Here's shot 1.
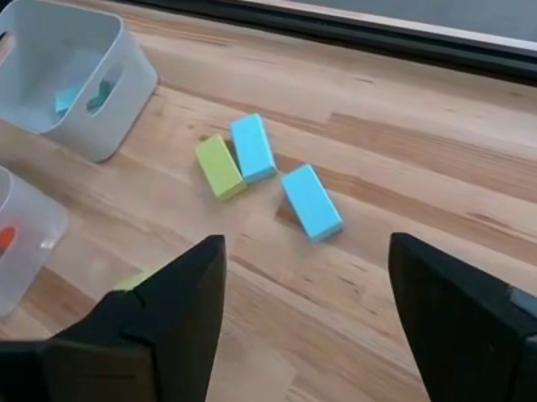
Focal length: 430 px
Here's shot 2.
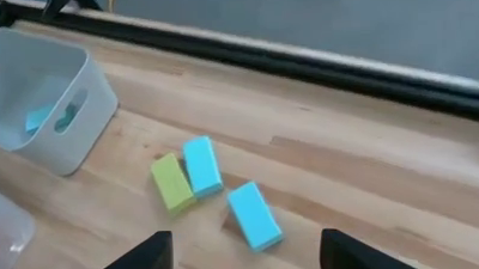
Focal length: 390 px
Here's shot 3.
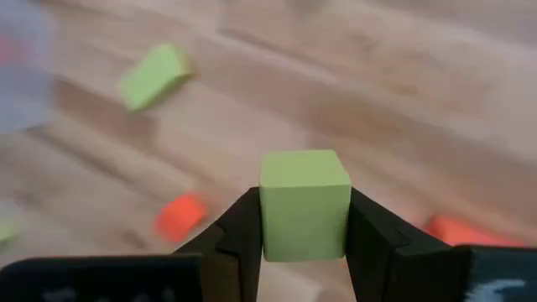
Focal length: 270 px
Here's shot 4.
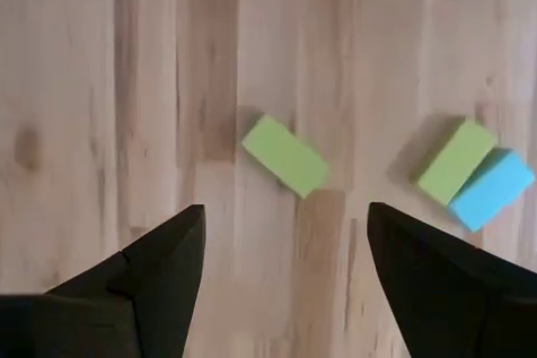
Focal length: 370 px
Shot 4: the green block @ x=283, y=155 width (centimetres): 3.1
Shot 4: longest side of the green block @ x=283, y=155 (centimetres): 6.5
